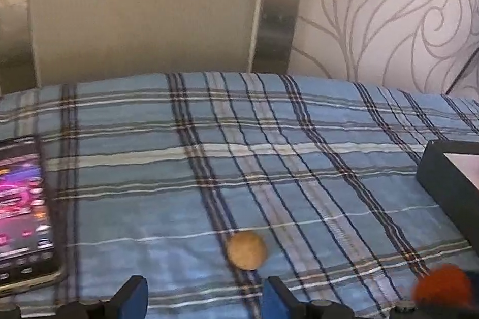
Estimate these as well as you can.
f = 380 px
Operator: Can you estimate how wide the tan round fruit at pixel x=246, y=250 actually is? (in centimeters) Answer in JSON.
Robot: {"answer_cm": 2.4}
Operator: Which of these two is further from the camera: the red fruit at pixel x=444, y=283, the phone at pixel x=4, y=213? Answer in JSON.
Robot: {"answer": "phone"}
Operator: What is the distance between the camera and the tan round fruit at pixel x=246, y=250? (in centimeters) Answer in JSON.
Robot: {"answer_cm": 22.0}
